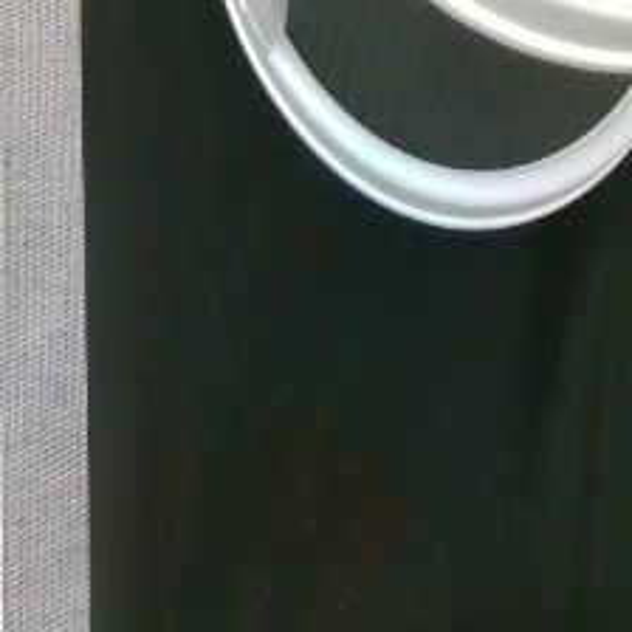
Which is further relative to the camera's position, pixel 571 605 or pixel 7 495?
pixel 571 605

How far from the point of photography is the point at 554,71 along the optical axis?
389 millimetres

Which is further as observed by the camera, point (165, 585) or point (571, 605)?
point (571, 605)

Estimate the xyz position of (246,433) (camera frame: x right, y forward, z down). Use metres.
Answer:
(-0.042, 0.366, 0.041)

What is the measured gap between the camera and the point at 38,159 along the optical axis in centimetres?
36.9

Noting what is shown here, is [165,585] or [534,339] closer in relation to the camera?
[165,585]

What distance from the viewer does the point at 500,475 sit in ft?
1.24

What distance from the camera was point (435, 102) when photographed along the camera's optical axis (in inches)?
14.94

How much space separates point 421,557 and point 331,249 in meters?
0.12

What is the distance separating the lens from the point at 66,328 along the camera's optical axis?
36.1 cm

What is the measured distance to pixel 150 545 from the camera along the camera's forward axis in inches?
13.95

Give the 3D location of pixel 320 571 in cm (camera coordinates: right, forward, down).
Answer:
(-0.3, 36.3, 8.9)

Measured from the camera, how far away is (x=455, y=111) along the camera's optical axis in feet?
1.25

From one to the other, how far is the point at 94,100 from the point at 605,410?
30.2cm

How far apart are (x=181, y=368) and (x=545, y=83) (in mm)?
225

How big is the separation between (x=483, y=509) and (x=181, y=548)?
0.16 metres

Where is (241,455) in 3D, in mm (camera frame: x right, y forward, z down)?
(-45, 365, 49)

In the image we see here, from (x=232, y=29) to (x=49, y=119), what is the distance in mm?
103

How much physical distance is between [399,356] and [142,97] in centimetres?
16.9

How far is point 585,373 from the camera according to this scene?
391mm

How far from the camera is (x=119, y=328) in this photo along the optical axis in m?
0.36
